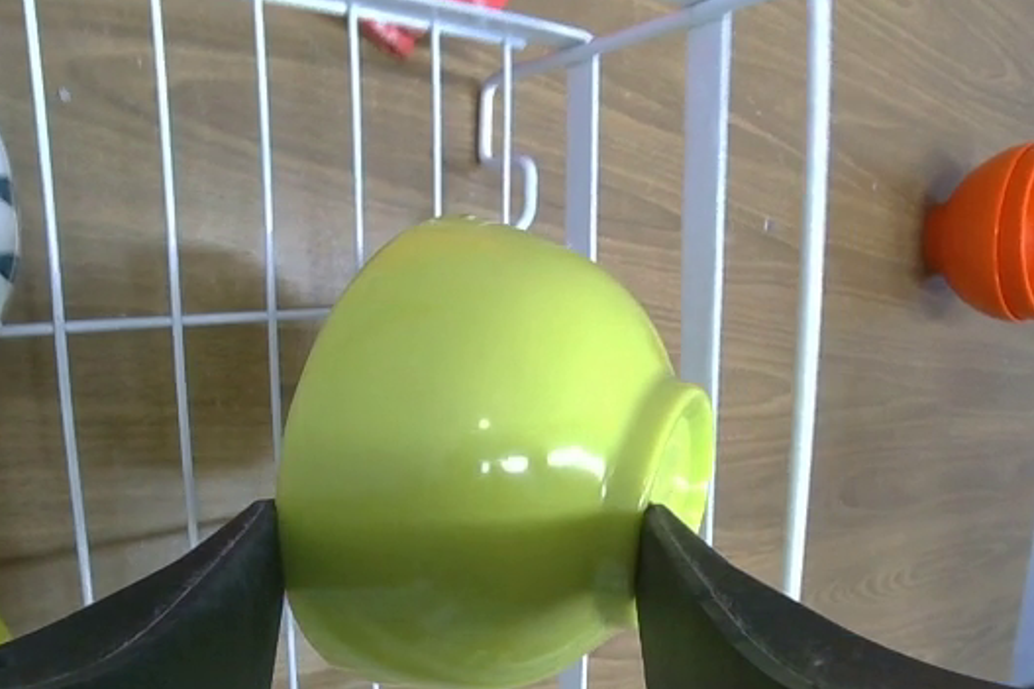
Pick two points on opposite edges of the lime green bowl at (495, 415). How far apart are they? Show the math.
True size ≈ 8.9 cm
Edge pixels: (409, 683), (576, 253)
Apparent size = sqrt((576 - 409)^2 + (683 - 253)^2) = 461 px
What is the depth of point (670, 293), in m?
0.372
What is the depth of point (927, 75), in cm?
49.4
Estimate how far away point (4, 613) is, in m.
0.220
